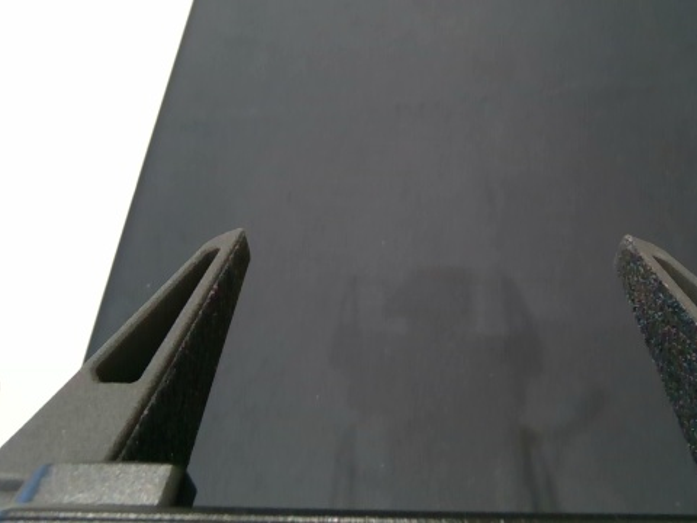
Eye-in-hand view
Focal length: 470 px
Q1. So which is further, the surface at (543, 132) or the surface at (585, 478)?
A1. the surface at (543, 132)

Q2. Looking at this photo, would you say the surface at (214, 209) is nearer to the camera than the surface at (26, 118)? Reply YES or NO.
A2. YES

Q3. What's the camera depth reading for the surface at (285, 221) (millimeters)?
A3. about 368 millimetres

